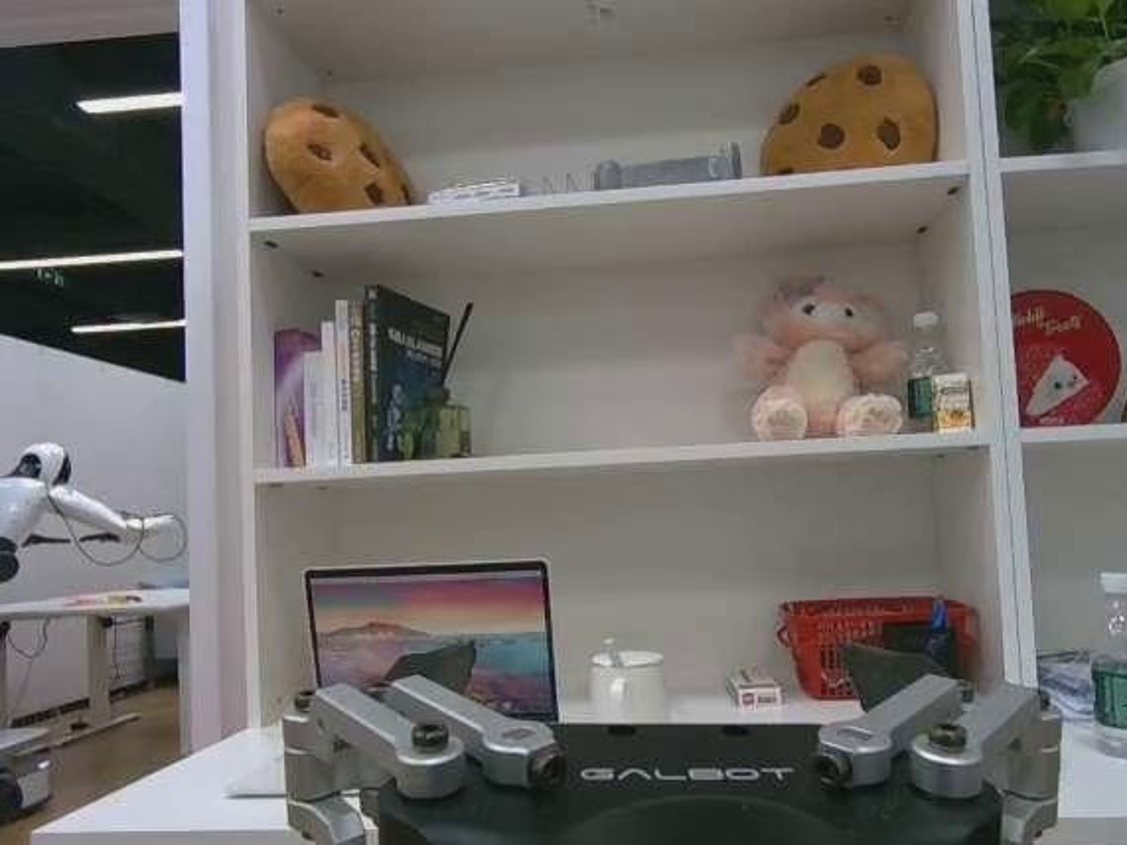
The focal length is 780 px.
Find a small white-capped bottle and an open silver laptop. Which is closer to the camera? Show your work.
Small white-capped bottle: at (1126, 674), depth: about 74.4 cm
Open silver laptop: at (431, 628), depth: about 92.9 cm
Compare the depths: 74.4 < 92.9
Closer to the camera: small white-capped bottle
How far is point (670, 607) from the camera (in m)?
1.220
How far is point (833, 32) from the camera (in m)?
1.222
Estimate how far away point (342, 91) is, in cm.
130.0
